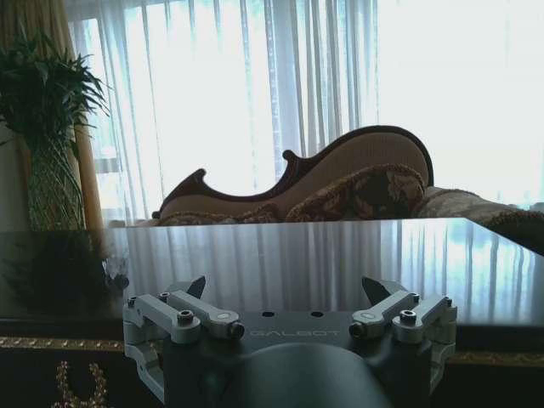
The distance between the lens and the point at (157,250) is 58 cm.
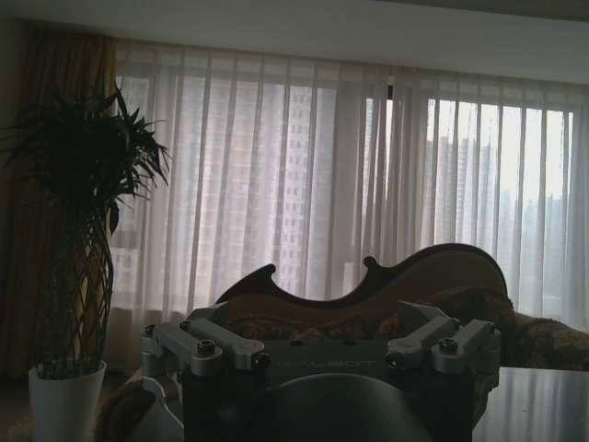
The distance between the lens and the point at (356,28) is 203 cm.
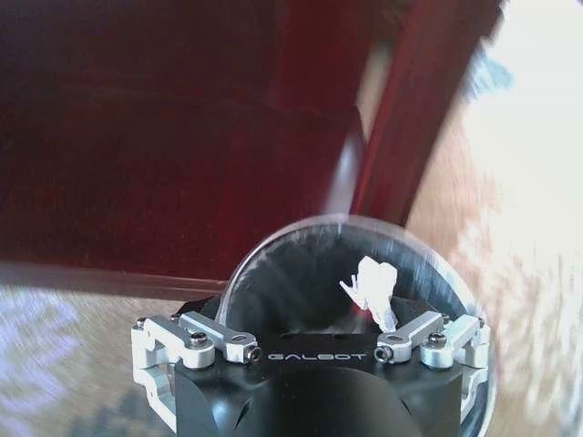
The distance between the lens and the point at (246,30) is 66 cm.
